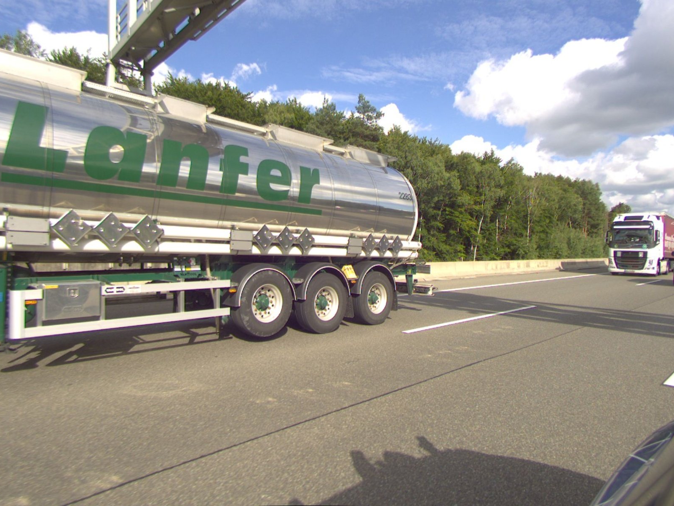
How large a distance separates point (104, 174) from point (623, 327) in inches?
372

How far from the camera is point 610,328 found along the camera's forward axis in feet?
27.7

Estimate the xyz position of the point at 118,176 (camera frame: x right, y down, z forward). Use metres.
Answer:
(-2.76, -0.92, 5.08)

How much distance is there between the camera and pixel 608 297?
1410cm

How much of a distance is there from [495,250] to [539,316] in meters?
68.8

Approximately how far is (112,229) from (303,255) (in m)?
3.36

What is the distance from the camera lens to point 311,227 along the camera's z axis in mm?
7467

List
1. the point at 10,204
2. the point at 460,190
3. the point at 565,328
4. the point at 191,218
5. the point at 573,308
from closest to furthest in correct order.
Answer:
the point at 10,204 < the point at 191,218 < the point at 565,328 < the point at 573,308 < the point at 460,190

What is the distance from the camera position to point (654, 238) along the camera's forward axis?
27.2 metres

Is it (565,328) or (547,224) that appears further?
(547,224)

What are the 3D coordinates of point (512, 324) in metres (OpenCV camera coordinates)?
(3.51, 1.37, 8.75)

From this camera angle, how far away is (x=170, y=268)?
24.2 ft

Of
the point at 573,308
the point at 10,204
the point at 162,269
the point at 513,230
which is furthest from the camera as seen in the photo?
the point at 513,230

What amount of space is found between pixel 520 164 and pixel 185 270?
77.2 meters

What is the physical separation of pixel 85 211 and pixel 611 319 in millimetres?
10300

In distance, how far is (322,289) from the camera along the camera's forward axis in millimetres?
7303

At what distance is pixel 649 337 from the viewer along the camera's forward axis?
303 inches

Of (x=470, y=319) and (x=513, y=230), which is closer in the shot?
(x=470, y=319)

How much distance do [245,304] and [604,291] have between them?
15027mm

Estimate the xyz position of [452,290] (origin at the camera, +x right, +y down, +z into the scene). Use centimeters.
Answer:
(418, 131, 1562)

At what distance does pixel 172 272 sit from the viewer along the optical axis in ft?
24.3

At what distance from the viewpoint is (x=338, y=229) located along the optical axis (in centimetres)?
792

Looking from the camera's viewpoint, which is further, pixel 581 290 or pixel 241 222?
pixel 581 290
